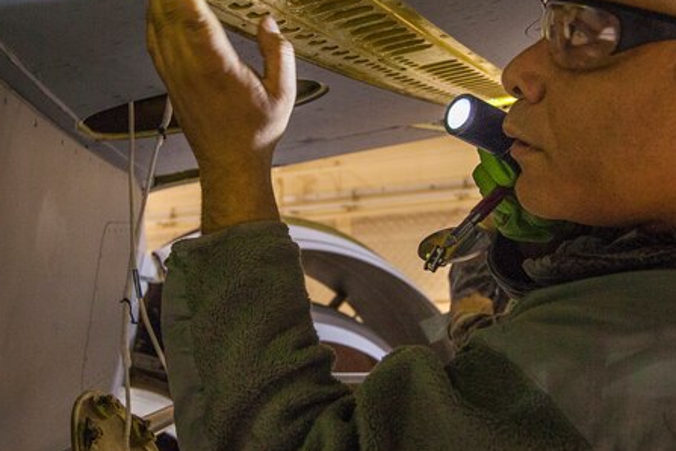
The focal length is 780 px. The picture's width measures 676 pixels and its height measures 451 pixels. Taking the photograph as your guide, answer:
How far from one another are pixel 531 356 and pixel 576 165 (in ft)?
0.72

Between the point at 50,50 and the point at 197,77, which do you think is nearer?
the point at 197,77

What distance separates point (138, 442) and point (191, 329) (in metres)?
0.57

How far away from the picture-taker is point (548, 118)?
2.50 feet

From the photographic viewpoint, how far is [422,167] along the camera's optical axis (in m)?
5.82

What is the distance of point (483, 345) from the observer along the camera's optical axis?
647 mm

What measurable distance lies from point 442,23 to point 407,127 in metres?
0.65

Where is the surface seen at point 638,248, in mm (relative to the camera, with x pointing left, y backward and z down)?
(-257, -688, 20)

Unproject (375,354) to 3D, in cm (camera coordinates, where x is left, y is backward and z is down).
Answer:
(-12, -254, 42)

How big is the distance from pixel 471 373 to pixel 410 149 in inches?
210

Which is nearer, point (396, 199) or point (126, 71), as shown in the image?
point (126, 71)

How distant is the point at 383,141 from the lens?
1841mm

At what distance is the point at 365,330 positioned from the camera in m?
2.59

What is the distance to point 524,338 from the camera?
2.06 ft

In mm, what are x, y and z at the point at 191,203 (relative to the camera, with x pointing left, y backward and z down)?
(1262, -6609, -189)

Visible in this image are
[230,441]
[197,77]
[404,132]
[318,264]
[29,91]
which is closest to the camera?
[230,441]

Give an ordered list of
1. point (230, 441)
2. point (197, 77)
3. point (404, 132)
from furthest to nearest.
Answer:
1. point (404, 132)
2. point (197, 77)
3. point (230, 441)

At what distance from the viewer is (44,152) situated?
1.27 m

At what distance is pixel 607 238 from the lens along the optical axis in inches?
30.0

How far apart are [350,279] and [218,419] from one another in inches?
85.6

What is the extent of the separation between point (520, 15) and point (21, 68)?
72 centimetres

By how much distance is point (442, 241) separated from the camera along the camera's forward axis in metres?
1.13

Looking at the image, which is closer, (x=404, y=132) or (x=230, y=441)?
(x=230, y=441)
